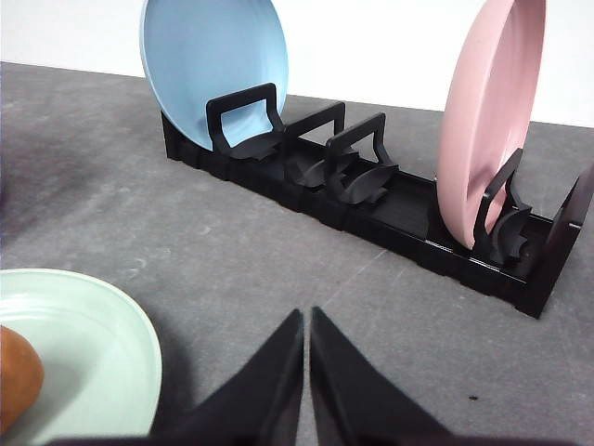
Query: Out of the blue plate located at 215,70 and the surface at 201,336, which is closer in?
[1] the surface at 201,336
[2] the blue plate located at 215,70
Result: 1
Query: Out of the surface at 355,328 and the surface at 500,57, which is closer in?
[1] the surface at 355,328
[2] the surface at 500,57
Result: 1
Query: Out of the surface at 477,425 and the surface at 281,289, which is closer in?
[1] the surface at 477,425
[2] the surface at 281,289
Result: 1
Query: Out of the surface at 445,373 and the surface at 300,229, which is closer in?
[1] the surface at 445,373
[2] the surface at 300,229
Result: 1
Query: Any idea how far the blue plate located at 215,70 is from the surface at 445,373?
[1] 18 cm
[2] 83 cm
[3] 39 cm
[4] 178 cm
Result: 3
Query: In the actual world, the surface at 500,57 is how far from the surface at 300,229?
[1] 15 cm
[2] 22 cm
Result: 2
